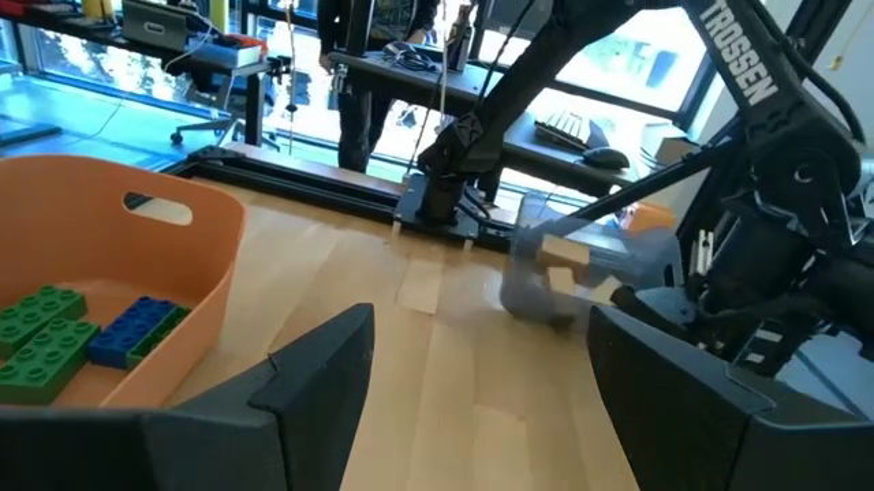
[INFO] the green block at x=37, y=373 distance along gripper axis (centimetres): 14.1
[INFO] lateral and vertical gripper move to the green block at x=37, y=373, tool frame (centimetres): left 27.2; down 11.6
